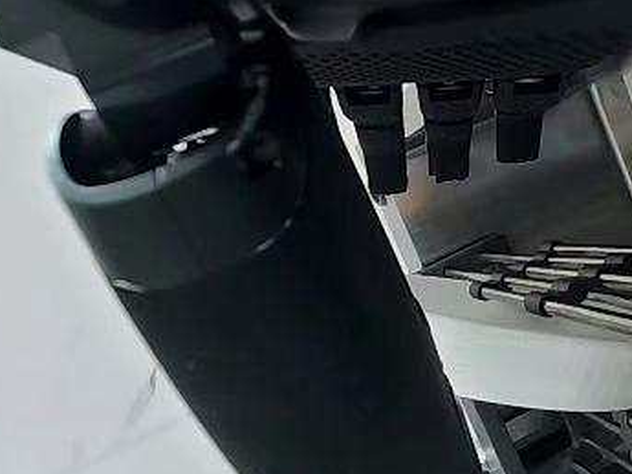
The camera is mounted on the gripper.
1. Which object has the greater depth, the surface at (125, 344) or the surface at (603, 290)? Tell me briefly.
The surface at (125, 344) is further away.
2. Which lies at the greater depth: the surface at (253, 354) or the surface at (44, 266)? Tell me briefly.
The surface at (44, 266) is farther.
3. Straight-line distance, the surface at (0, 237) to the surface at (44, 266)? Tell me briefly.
About 1.9 inches apart.
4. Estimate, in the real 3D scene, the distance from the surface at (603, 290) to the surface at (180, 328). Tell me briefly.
8.4 inches
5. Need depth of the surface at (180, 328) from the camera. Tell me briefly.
Around 2.6 inches.
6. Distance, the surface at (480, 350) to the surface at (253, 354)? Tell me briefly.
Best guess: 5.5 inches.
